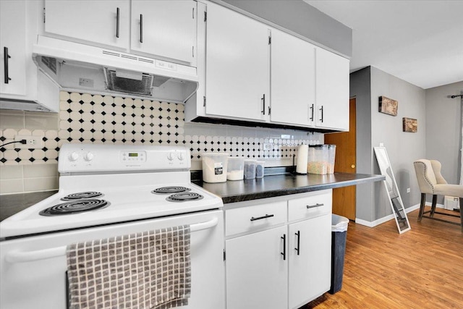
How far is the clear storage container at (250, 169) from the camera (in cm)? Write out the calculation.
Opposite edges: (250, 159), (249, 179)
Real size: about 16.9 cm
Size in pixels = sqrt((250 - 249)^2 + (179 - 159)^2) = 20 px
Focal length: about 200 px
Depth = focal length * real size / size in pixels = 200 * 16.9 / 20 = 169.0 cm
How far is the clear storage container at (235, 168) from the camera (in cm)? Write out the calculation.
Opposite edges: (235, 156), (235, 180)
Real size: about 19.7 cm
Size in pixels = 180 - 156 = 24 px
Depth = focal length * real size / size in pixels = 200 * 19.7 / 24 = 164.2 cm
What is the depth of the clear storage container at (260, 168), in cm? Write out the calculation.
Opposite edges: (260, 160), (259, 178)
Real size: about 15.5 cm
Size in pixels = sqrt((260 - 259)^2 + (178 - 160)^2) = 18 px
Depth = focal length * real size / size in pixels = 200 * 15.5 / 18 = 172.2 cm
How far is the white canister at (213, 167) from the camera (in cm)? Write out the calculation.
Opposite edges: (215, 152), (215, 183)
Real size: about 22.9 cm
Size in pixels = 183 - 152 = 31 px
Depth = focal length * real size / size in pixels = 200 * 22.9 / 31 = 147.7 cm
